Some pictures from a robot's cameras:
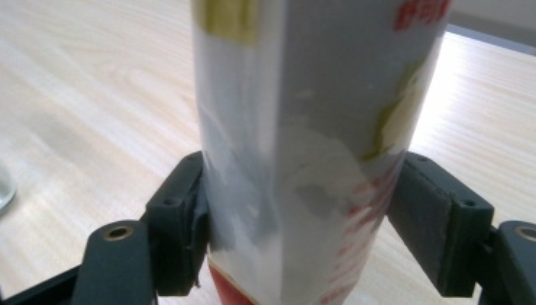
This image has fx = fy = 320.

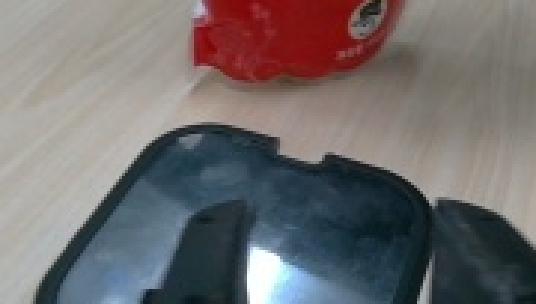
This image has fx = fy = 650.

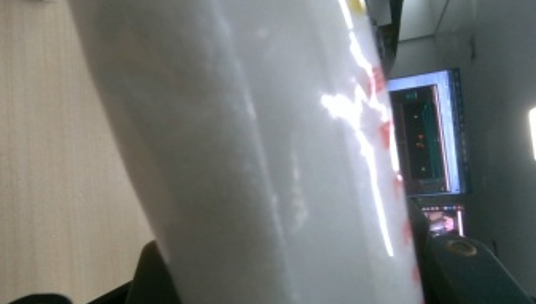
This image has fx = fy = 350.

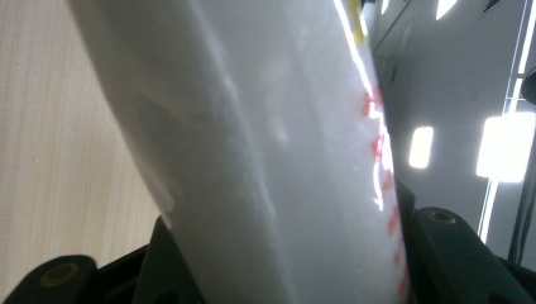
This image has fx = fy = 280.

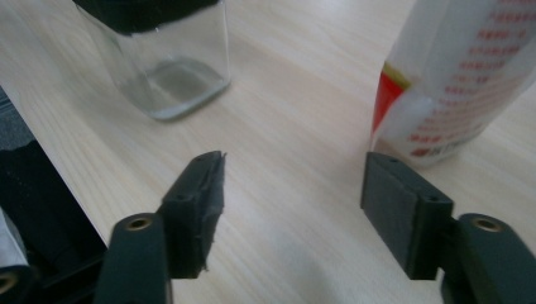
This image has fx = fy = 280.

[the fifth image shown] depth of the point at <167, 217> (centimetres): 6.5
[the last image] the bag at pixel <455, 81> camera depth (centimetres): 11.2
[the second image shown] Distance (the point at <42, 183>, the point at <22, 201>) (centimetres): 1.2
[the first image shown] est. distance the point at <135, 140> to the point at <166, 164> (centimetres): 3.6
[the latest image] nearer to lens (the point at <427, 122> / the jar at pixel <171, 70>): point at <427, 122>
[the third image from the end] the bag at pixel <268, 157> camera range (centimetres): 5.4
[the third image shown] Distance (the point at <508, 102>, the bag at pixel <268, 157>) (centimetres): 352.6
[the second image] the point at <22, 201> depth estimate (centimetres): 26.7
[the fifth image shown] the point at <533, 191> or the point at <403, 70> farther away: point at <533, 191>
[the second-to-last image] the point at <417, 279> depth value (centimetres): 6.8
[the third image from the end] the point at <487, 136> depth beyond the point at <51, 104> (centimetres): 297.1
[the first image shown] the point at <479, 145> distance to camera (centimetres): 23.3
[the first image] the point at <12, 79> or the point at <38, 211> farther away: point at <12, 79>
